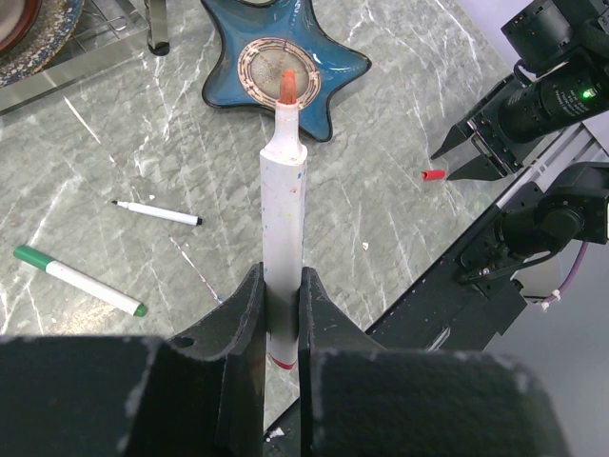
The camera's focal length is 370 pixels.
1. Say whether the spot at (219, 152) is located less than 100 cm from the camera that shot this. Return JSON.
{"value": true}
2. Looking at this photo, what's the depth of the spot at (428, 268) (cm)? Return JSON.
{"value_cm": 47.3}
3. Say the depth of the spot at (290, 26). Use cm. Return JSON.
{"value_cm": 47.4}
